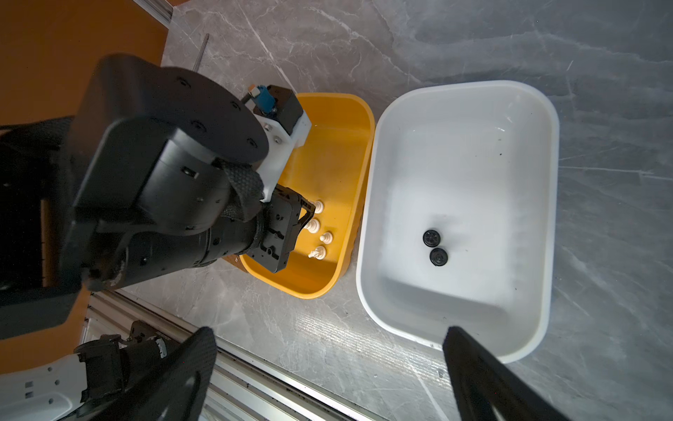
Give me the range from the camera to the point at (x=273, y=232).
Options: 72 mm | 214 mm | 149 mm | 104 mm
214 mm

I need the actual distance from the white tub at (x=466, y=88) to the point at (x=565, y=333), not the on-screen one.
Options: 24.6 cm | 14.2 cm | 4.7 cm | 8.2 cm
24.6 cm

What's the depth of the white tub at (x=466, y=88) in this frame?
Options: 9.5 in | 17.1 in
9.5 in

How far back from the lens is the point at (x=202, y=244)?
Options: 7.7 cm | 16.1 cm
16.1 cm

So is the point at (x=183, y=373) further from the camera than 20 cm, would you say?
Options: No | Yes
No

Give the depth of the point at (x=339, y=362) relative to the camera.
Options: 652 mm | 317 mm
317 mm

